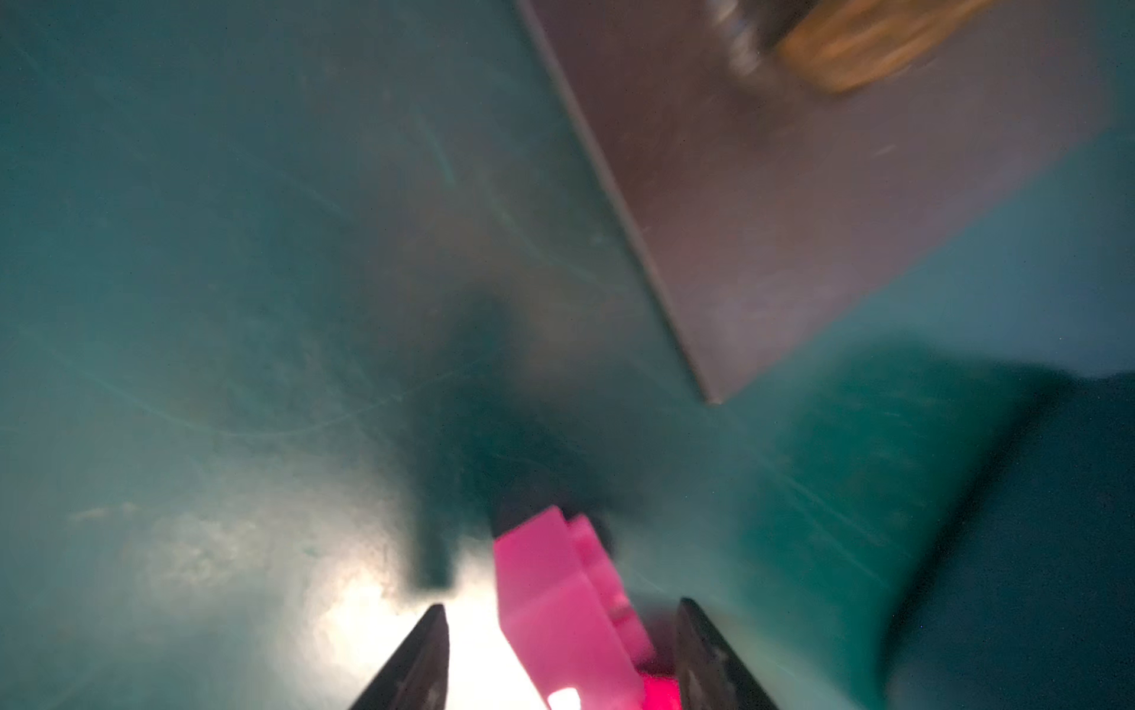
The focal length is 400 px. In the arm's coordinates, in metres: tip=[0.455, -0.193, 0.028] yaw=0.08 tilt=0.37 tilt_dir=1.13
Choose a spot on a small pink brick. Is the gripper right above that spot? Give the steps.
Small pink brick: pixel (573, 629)
Spot straight below the gripper: (558, 606)
Error right in the picture ≈ 0.001 m
Error up in the picture ≈ 0.003 m
Picture right, in the arm's axes = (cos(yaw), sin(yaw)) = (cos(0.08), sin(0.08)) = (0.997, 0.080)
Picture up, in the arm's axes = (-sin(yaw), cos(yaw)) = (-0.080, 0.997)
Move = error right × picture right + error up × picture up = 0.001 × (0.997, 0.080) + 0.003 × (-0.080, 0.997) = (0.001, 0.003) m
Goal = tip + move = (0.455, -0.193) + (0.001, 0.003) = (0.456, -0.190) m
Distance to move = √(0.001² + 0.003²) = 0.003 m
Lined up (within 0.02 m)? 0.003 < 0.02, so yes
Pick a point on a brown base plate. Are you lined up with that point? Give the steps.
Brown base plate: pixel (782, 193)
Spot straight below the gripper: (558, 606)
Error right in the picture ≈ 0.060 m
Error up in the picture ≈ 0.092 m
Picture right, in the arm's axes = (cos(yaw), sin(yaw)) = (cos(0.08), sin(0.08)) = (0.997, 0.080)
Picture up, in the arm's axes = (-sin(yaw), cos(yaw)) = (-0.080, 0.997)
Move = error right × picture right + error up × picture up = 0.060 × (0.997, 0.080) + 0.092 × (-0.080, 0.997) = (0.052, 0.097) m
Goal = tip + move = (0.455, -0.193) + (0.052, 0.097) = (0.507, -0.096) m
Distance to move = √(0.052² + 0.097²) = 0.110 m
Lined up (within 0.02 m)? 0.110 ≥ 0.02, so no
